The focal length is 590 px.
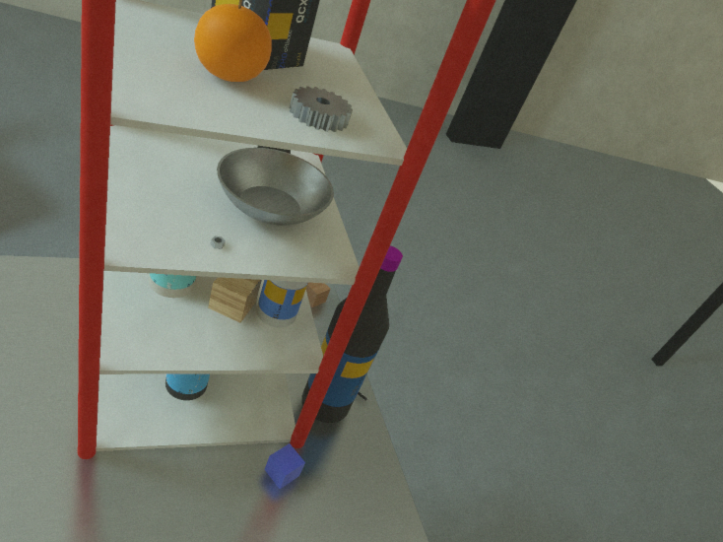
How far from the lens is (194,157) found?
721 millimetres

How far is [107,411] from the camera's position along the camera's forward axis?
767mm

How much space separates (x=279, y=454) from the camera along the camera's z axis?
2.516 ft

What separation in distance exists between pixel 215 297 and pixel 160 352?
98 millimetres

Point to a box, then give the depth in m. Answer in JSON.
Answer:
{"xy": [278, 10], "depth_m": 0.564}

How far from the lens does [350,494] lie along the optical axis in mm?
794

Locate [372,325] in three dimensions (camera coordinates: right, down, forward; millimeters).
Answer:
(14, 70, 754)

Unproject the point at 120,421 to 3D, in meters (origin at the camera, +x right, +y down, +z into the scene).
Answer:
(-0.315, 0.197, 0.763)

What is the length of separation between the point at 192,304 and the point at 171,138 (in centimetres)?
21.1

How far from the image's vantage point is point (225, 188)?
0.625 meters

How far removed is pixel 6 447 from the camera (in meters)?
0.698

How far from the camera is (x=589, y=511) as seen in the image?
2.030 meters

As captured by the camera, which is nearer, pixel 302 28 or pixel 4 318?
pixel 302 28

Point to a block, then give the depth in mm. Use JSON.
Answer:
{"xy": [317, 293], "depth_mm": 1030}

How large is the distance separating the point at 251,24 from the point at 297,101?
0.076m

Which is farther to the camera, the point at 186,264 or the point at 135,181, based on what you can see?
the point at 135,181

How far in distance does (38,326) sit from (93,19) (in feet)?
1.933

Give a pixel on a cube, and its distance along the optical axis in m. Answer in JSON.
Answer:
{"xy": [233, 297], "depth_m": 0.725}

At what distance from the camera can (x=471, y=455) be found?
80.87 inches

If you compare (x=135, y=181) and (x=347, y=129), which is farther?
(x=135, y=181)
